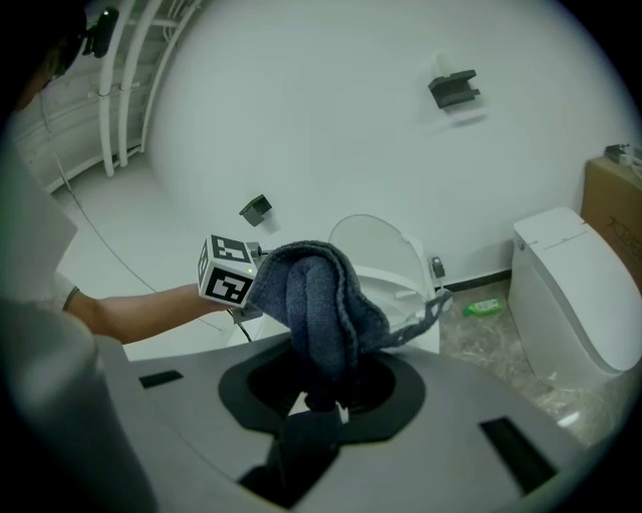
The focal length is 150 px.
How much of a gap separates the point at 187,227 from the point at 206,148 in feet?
3.31

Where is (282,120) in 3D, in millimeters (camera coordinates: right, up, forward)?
(-193, 644, 555)

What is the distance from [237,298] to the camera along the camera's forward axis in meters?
0.18

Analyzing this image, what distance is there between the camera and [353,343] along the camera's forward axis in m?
0.07

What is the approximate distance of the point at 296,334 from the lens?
0.08 metres

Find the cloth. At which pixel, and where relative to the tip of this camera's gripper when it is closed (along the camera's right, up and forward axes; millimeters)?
(316, 292), offset (3, 34, -26)

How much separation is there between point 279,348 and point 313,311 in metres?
0.03

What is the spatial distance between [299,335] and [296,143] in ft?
2.64

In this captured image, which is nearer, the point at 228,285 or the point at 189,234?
the point at 228,285

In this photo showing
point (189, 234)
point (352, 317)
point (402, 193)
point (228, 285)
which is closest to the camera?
point (352, 317)

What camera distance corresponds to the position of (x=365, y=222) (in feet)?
1.53

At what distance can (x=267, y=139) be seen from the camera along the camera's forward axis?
24.91 inches

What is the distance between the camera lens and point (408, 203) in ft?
2.07

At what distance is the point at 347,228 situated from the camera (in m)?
0.50

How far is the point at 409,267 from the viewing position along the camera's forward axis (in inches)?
18.10

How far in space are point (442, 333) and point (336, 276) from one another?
1.01 meters

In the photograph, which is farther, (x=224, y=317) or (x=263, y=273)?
(x=224, y=317)

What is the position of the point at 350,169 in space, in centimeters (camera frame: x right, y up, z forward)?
(12.2, 40.0, 62.7)
